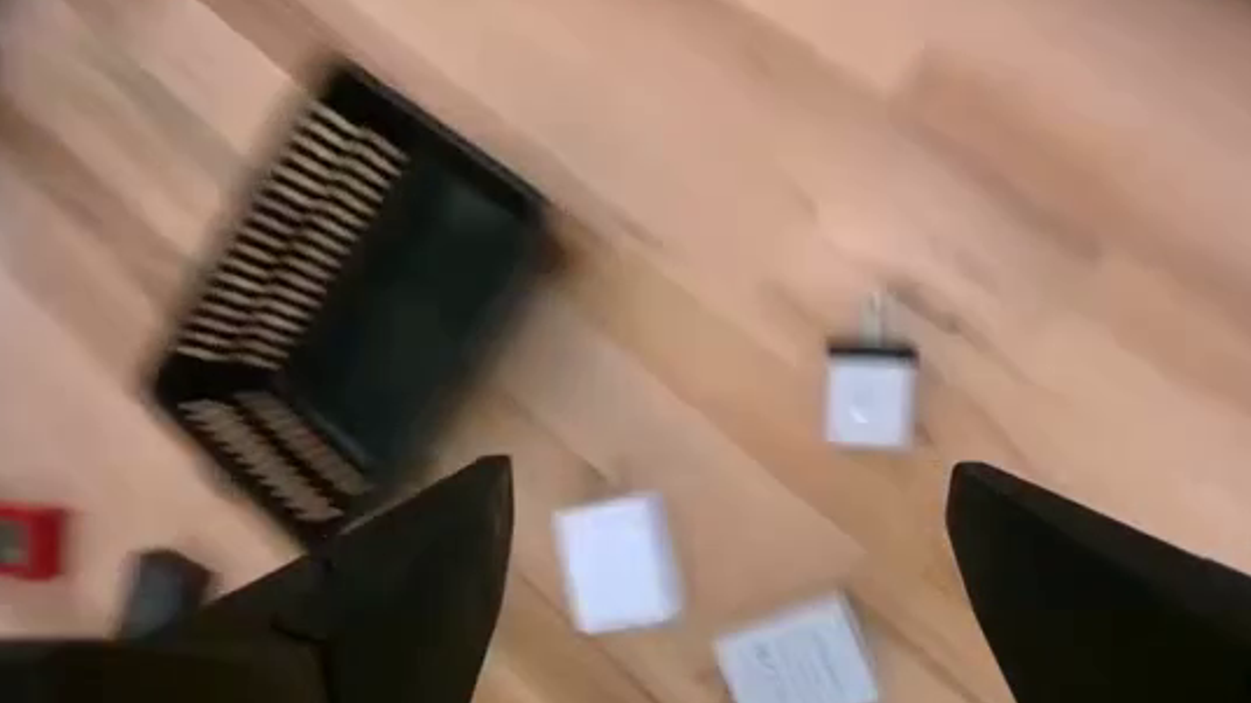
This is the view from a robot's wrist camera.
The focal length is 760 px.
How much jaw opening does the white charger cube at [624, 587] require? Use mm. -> 38 millimeters
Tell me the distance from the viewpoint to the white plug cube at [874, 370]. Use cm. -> 24.0 centimeters
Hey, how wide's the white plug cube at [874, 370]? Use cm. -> 2.7 centimeters
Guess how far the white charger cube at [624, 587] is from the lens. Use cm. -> 25.5 centimeters
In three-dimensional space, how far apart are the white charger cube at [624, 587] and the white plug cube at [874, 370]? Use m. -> 0.109 meters
